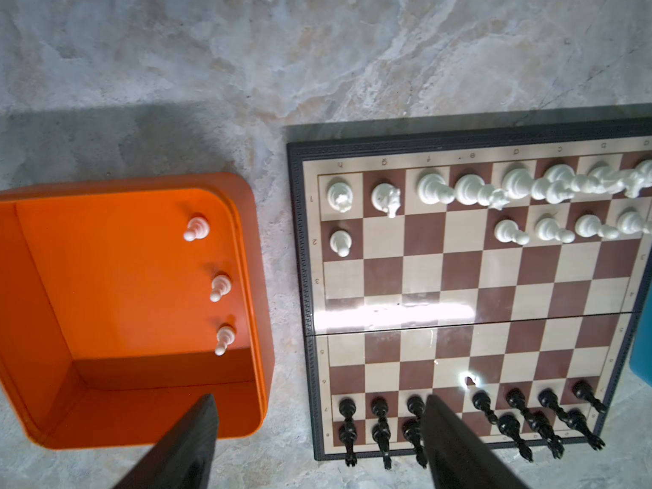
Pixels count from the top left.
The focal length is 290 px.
fingertips nearer the white pawn at [507, 231] or the bare brown square at [385, 269]:
bare brown square
the orange tray at [79, 281] left or right of hand:
left
the board at [450, 313] separation from fingertips (cm):
18.2
gripper advance to level with the orange tray at [79, 281] (cm):
14.1
